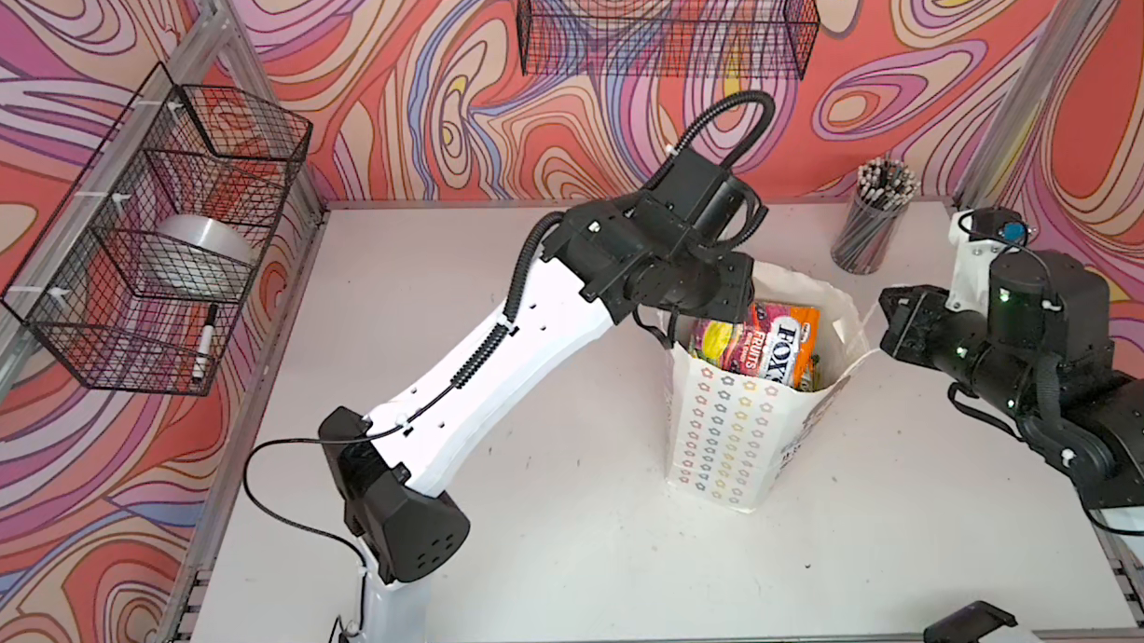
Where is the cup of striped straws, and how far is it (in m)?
(887, 186), 1.015 m
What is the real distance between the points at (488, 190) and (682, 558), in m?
0.719
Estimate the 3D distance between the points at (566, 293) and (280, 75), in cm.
82.3
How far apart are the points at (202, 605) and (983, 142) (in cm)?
135.0
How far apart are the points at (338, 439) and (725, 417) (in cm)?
42.5
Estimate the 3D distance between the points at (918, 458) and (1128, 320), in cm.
32.1
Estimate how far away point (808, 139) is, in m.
1.185
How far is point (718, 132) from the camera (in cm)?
118.1
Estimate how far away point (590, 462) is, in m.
0.926
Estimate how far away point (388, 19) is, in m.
1.008
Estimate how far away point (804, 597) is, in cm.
82.5
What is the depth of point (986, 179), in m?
1.218
